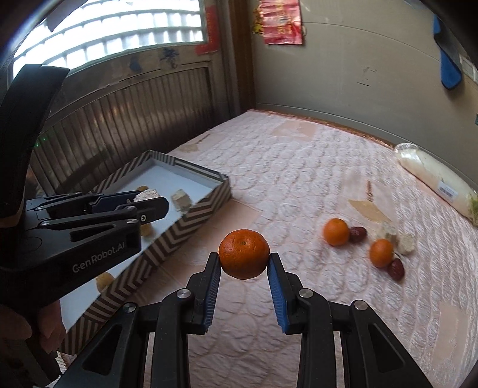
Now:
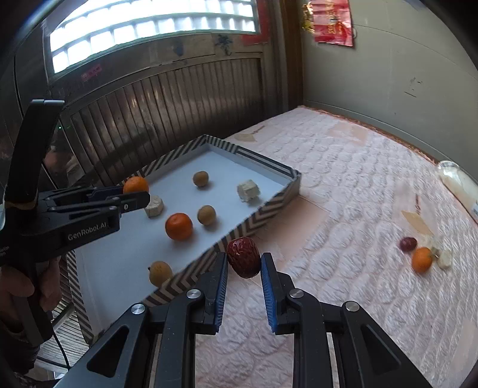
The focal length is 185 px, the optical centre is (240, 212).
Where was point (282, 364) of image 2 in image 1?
[215, 365]
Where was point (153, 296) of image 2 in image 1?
[96, 302]
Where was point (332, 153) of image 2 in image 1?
[273, 152]
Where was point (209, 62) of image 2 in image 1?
[155, 77]
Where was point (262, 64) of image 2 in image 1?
[210, 72]
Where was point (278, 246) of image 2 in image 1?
[207, 251]
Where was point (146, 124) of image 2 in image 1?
[99, 145]
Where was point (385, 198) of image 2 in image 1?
[330, 190]
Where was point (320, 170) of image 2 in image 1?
[257, 170]
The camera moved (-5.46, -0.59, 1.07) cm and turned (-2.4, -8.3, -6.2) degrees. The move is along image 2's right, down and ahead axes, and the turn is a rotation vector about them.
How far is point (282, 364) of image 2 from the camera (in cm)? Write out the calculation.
In image 1: (215, 365)
Lens distortion: too large to triangulate
Depth by eye ~ 11.5 cm
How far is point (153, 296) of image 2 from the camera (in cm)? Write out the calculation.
In image 1: (96, 302)
Lens distortion: too large to triangulate
Depth by eye ~ 13.9 cm
